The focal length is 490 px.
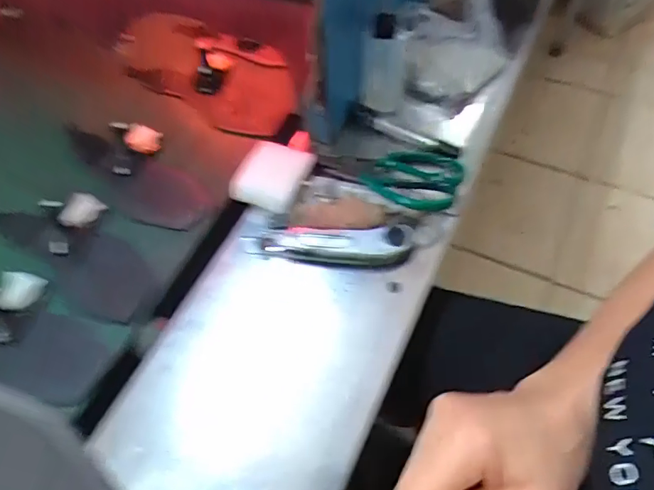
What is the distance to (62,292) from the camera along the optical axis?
49.2 cm

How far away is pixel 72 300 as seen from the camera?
0.488 m

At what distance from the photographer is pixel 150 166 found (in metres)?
0.574

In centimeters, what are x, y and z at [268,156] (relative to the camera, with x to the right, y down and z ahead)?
(-6.2, -9.4, 51.7)

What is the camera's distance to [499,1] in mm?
567

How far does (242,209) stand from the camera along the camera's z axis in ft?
1.666

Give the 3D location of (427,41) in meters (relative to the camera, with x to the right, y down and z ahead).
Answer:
(0.111, -0.224, 0.533)

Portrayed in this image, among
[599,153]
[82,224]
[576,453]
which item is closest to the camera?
[576,453]

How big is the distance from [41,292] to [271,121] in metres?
0.332

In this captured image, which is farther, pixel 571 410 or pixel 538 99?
pixel 538 99

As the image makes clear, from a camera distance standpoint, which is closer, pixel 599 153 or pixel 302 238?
pixel 302 238

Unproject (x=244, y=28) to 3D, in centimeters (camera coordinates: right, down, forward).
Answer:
(-8.3, -21.6, 48.5)

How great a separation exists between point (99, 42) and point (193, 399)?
43.5cm

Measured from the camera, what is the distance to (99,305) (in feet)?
1.592

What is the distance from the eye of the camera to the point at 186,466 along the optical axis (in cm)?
47.2

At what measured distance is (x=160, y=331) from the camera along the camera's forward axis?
47.7 cm

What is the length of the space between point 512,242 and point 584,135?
0.486 metres

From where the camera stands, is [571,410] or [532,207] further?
[532,207]

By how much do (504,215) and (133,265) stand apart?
1.209 m

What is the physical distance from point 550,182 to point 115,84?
125.5 centimetres

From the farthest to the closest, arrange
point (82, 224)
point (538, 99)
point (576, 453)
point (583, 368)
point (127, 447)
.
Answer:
point (538, 99) > point (82, 224) > point (127, 447) > point (583, 368) > point (576, 453)

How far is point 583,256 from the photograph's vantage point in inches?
64.06

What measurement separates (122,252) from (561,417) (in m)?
0.434
